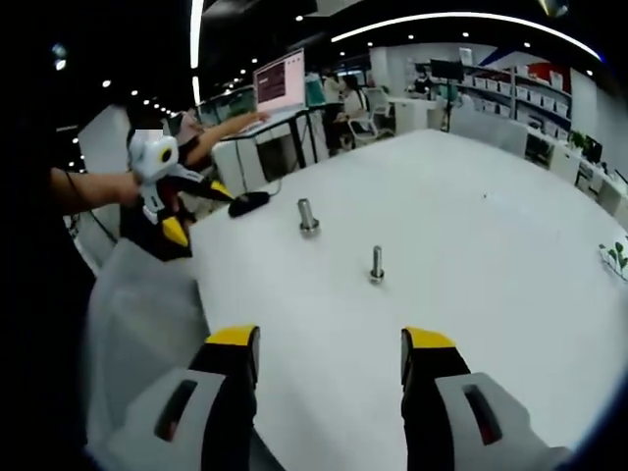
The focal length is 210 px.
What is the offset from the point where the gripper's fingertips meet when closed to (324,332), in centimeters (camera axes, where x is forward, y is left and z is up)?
(10.4, 0.1, -4.7)

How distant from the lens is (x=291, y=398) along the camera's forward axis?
17.0 centimetres

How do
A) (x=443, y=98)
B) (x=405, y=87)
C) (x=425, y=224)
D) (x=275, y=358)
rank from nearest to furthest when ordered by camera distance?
(x=275, y=358), (x=425, y=224), (x=443, y=98), (x=405, y=87)

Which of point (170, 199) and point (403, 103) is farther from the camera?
point (403, 103)

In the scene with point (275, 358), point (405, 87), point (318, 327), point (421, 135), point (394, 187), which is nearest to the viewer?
point (275, 358)

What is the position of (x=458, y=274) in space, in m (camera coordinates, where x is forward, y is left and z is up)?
(0.248, -0.194, -0.049)

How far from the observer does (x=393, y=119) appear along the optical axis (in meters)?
2.863

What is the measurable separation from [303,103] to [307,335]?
0.690 meters

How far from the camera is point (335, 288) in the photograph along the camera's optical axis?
0.275 m

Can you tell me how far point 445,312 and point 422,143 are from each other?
72.7cm

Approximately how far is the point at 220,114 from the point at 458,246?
197.83 inches

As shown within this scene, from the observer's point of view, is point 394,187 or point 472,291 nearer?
point 472,291

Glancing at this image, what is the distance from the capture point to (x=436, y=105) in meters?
2.627

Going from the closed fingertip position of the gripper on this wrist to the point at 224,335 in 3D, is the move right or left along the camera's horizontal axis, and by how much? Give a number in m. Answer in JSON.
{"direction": "left", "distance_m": 0.054}

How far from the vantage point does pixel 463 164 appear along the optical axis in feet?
1.701

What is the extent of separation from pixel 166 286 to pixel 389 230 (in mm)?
394

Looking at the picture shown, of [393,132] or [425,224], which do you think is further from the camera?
[393,132]

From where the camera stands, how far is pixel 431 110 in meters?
2.668

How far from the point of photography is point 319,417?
0.151 m

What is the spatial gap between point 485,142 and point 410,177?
0.659m

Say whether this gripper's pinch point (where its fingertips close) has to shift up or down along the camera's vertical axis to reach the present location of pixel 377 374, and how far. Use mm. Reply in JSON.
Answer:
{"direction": "down", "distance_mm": 78}

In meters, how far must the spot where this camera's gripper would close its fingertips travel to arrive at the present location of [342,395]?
0.106

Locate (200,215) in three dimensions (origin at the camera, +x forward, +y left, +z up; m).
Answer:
(2.278, 1.513, 0.305)

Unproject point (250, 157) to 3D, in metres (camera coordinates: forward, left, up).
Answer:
(1.856, 0.701, 0.810)

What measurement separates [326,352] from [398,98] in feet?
11.995

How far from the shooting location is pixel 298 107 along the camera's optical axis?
0.622 metres

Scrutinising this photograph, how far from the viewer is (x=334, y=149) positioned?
2242 mm
